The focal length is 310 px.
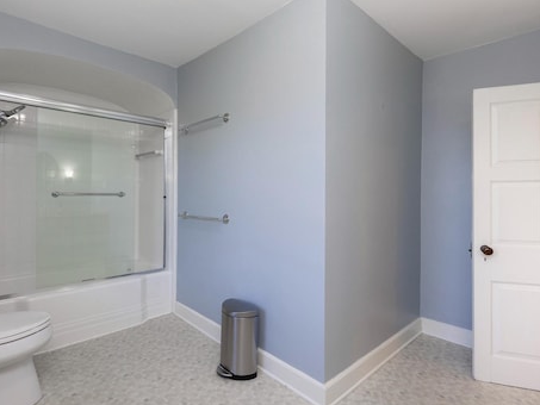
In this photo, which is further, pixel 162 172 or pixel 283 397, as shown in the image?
pixel 162 172

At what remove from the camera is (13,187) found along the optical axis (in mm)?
2704

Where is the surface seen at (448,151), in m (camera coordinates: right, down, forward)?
(1.41, -0.41, 2.69)

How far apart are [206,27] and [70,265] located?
2.39 metres

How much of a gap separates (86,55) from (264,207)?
1796 mm

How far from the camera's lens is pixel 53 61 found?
218 centimetres

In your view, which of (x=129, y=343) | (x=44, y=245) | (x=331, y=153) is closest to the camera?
(x=331, y=153)

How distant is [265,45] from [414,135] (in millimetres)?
1435

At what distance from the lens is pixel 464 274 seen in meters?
2.64

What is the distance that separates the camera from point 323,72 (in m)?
1.73

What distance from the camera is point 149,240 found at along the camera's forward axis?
3.16 m

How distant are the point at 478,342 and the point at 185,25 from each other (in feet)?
9.32

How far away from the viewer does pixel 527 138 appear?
2070 millimetres

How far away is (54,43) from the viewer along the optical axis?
2.07m

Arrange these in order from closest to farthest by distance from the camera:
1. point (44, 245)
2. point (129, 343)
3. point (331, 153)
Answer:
point (331, 153) → point (129, 343) → point (44, 245)

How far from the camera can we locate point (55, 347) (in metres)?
2.15

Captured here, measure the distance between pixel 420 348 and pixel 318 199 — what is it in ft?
5.25

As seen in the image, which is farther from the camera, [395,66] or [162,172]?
[162,172]

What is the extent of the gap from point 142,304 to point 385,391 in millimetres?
1955

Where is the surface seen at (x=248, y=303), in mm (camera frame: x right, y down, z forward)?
(-162, 685, 2155)

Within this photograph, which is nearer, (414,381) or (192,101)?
(414,381)

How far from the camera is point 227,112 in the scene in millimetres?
2309

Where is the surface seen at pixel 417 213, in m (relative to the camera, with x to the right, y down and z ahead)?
(1.20, 0.09, 2.75)
